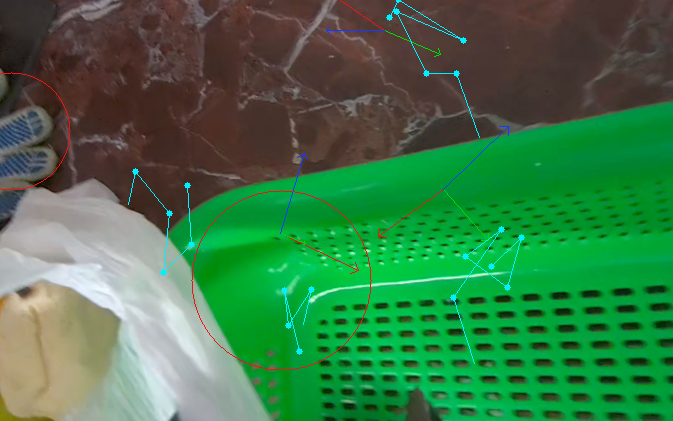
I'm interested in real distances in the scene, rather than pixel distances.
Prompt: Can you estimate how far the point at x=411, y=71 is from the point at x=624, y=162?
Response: 137 mm

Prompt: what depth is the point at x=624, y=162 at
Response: 123 mm

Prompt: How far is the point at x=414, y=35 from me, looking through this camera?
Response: 241 mm

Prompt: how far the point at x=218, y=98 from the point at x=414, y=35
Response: 135 mm

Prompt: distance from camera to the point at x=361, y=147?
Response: 246 mm

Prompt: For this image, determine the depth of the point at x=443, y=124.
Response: 232 mm

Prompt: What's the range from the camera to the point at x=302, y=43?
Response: 264 mm

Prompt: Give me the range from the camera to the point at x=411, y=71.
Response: 240 mm

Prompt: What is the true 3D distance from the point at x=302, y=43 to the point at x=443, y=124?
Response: 102 mm

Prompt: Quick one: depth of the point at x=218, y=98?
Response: 282 mm

